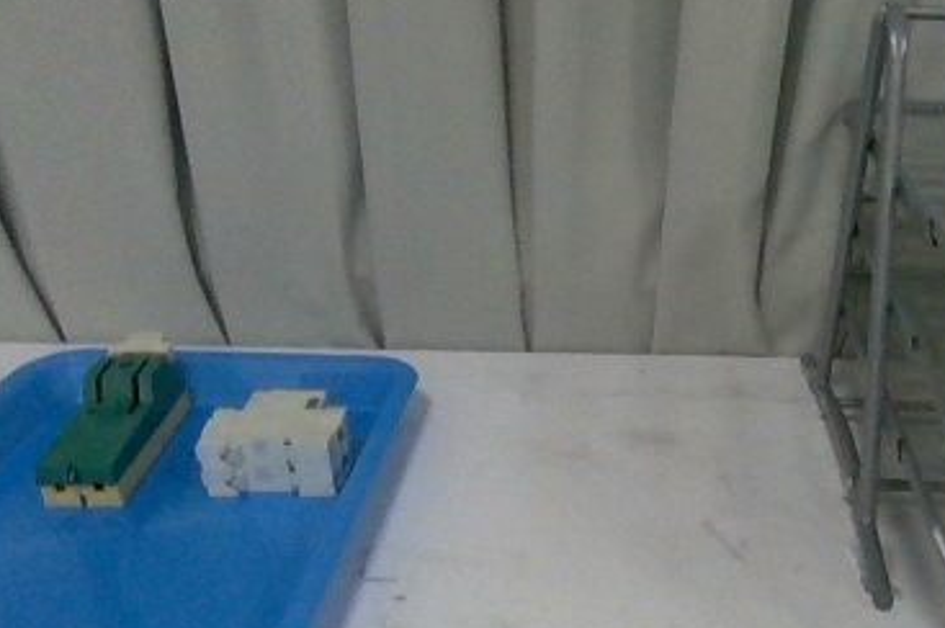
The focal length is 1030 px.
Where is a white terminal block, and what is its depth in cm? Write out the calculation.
Location: (274, 449)
Opposite edges: (196, 443), (351, 443)
Apparent size = 351 − 196 = 155 px
Real size ≈ 8.3 cm
Depth = focal length × real size ÷ apparent size = 1030 × 8.3 ÷ 155 = 55.2 cm
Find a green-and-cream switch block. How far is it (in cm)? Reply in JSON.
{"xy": [114, 428], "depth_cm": 59.0}
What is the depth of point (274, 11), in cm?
60.6
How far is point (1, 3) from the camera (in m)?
0.61
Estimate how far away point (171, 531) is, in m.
0.56
